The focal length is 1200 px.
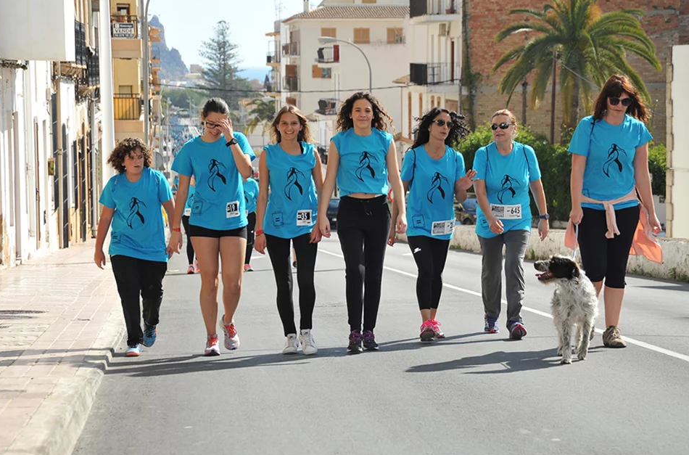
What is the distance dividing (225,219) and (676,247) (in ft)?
34.7

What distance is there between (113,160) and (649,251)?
4.19 m

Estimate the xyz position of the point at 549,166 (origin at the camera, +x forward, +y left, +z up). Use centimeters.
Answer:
(4876, -835, 248)

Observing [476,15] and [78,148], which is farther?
[476,15]

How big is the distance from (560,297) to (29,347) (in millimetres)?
4042

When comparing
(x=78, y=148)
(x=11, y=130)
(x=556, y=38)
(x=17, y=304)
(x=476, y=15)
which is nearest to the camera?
(x=17, y=304)

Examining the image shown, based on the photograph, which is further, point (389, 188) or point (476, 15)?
point (476, 15)

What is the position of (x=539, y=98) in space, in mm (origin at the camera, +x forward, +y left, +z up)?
(43684, -7142, 4717)

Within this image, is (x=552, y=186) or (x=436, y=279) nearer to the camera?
(x=436, y=279)

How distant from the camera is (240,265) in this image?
8.98 metres

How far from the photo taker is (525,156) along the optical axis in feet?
32.1

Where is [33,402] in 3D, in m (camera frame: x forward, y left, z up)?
(6.88, 1.79, -1.01)

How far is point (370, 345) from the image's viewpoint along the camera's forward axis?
915cm

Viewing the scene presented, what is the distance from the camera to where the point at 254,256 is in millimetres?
25139

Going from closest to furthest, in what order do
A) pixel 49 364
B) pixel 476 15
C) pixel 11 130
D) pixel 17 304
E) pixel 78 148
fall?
pixel 49 364
pixel 17 304
pixel 11 130
pixel 78 148
pixel 476 15

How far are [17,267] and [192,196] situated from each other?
1113 cm

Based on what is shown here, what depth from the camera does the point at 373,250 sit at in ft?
29.3

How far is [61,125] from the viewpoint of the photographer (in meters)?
29.4

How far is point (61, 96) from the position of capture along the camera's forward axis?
29805mm

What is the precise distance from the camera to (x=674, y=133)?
3200 centimetres

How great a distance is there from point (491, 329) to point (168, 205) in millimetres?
2925

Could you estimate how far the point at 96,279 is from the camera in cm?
1610

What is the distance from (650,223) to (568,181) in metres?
39.7
